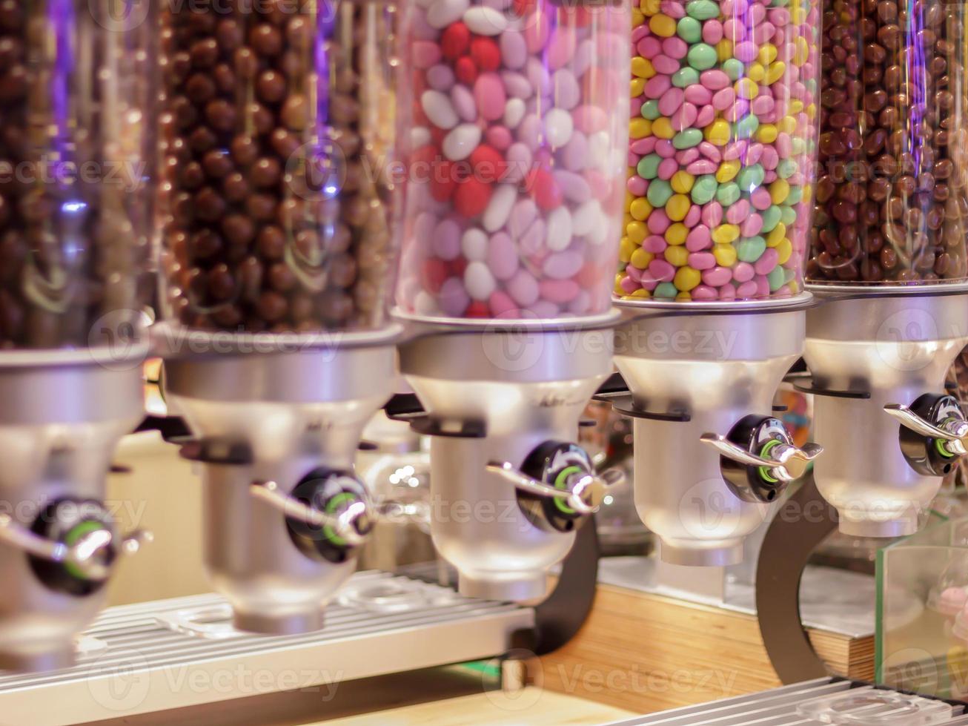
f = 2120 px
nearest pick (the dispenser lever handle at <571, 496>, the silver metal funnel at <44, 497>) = the silver metal funnel
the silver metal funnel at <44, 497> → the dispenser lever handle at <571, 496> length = 344 mm
